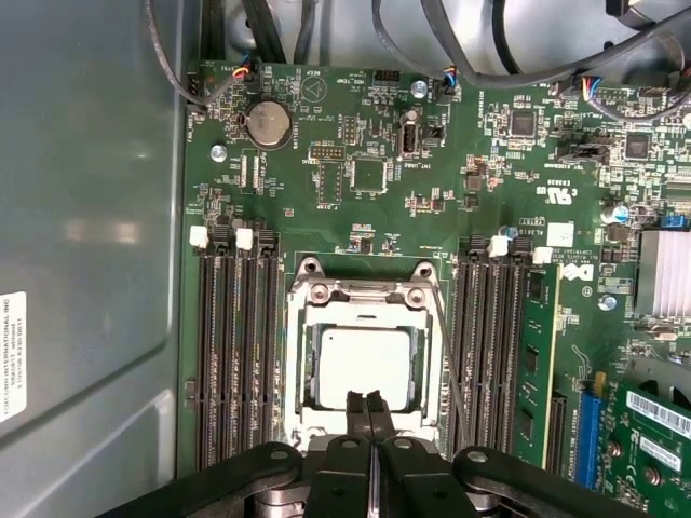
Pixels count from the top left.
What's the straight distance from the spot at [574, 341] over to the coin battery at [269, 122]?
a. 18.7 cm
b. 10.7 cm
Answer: a.
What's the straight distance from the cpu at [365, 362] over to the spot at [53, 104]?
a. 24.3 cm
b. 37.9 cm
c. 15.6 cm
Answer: c.
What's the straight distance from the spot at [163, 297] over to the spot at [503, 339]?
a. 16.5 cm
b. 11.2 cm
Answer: a.
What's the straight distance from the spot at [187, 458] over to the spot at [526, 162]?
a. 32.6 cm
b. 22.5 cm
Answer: b.
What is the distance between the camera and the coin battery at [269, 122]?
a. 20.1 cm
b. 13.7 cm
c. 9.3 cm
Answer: a.
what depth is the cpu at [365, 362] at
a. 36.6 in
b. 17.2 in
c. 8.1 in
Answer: c.
